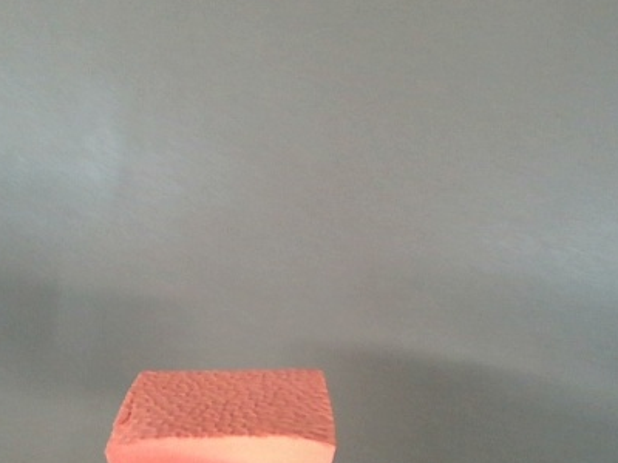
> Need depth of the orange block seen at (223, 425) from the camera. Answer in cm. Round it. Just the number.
14
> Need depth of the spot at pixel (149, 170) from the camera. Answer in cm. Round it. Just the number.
35
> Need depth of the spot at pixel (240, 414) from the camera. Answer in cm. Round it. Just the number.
15
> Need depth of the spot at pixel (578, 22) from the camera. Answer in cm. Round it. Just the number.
35
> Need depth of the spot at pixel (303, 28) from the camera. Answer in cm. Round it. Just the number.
35
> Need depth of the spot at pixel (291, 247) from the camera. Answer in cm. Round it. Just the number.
35
